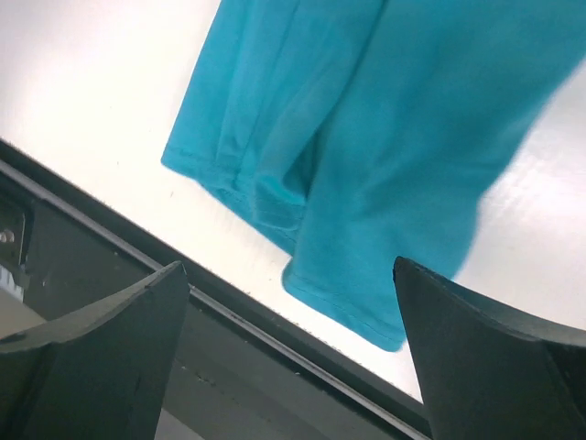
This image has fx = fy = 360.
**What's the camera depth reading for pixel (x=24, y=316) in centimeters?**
38.8 cm

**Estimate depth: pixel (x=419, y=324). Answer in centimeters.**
12.1 cm

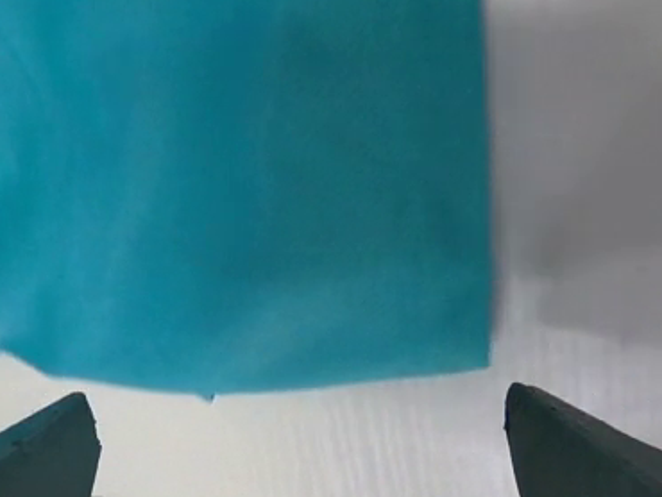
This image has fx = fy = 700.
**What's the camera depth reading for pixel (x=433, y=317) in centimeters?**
17.4 cm

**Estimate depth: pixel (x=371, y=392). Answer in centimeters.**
19.5 cm

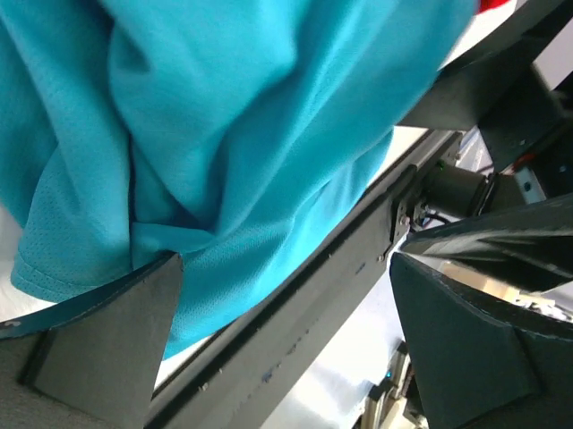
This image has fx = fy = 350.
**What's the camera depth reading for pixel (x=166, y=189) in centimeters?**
12.8 cm

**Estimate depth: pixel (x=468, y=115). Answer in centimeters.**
22.8 cm

